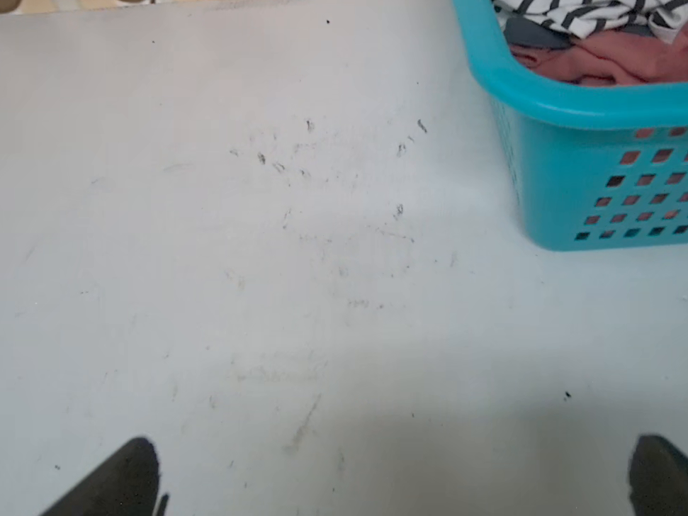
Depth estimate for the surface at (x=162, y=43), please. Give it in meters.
0.375
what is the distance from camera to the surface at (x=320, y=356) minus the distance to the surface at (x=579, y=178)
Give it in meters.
0.037
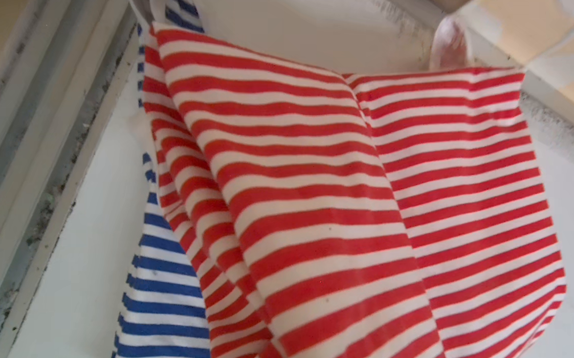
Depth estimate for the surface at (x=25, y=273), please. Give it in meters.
0.191
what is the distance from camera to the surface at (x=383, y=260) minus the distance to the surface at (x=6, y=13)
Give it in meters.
-0.117
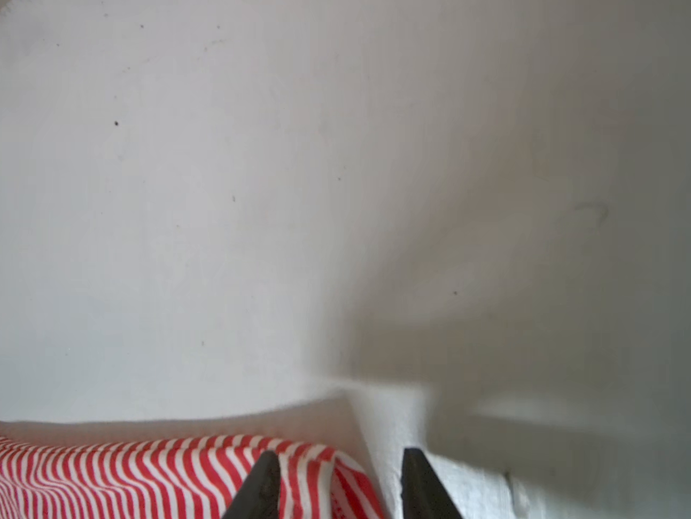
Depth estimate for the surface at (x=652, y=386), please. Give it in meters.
0.076
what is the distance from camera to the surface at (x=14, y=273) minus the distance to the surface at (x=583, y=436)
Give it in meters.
0.109
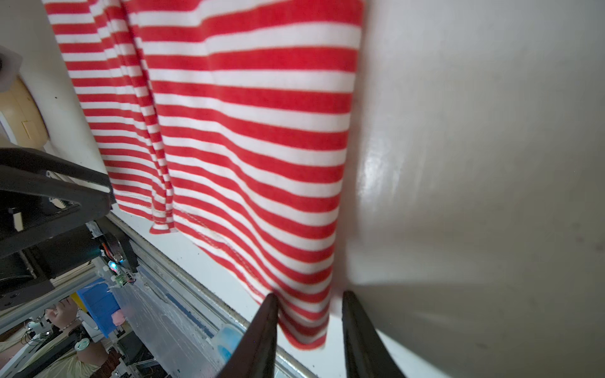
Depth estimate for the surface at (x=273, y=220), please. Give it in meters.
0.078
